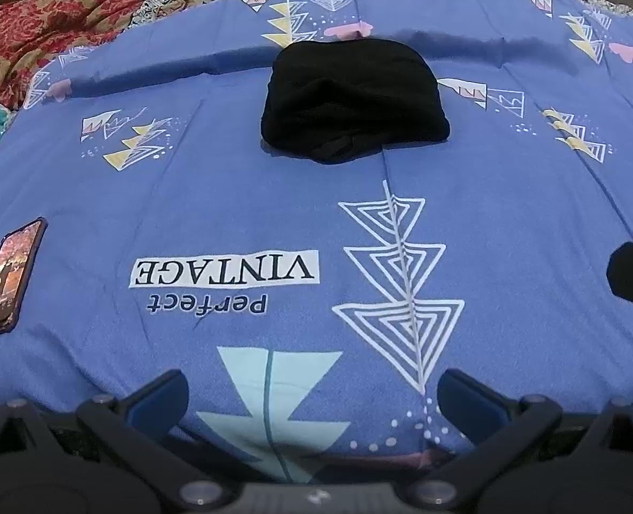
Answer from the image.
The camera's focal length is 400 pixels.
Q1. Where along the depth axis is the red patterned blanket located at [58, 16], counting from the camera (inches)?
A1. From the lens, the red patterned blanket located at [58, 16] is about 27.4 in away.

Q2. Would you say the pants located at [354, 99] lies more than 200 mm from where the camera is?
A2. yep

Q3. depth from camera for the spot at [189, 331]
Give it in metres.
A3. From the lens, the spot at [189, 331] is about 0.286 m away.

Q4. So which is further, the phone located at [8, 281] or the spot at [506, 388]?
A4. In this photo, of the phone located at [8, 281] and the spot at [506, 388], the more distant one is the phone located at [8, 281].

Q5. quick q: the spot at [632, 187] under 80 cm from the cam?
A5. yep

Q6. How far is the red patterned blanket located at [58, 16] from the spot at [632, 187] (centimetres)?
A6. The vector from the red patterned blanket located at [58, 16] to the spot at [632, 187] has a length of 118.4 cm.

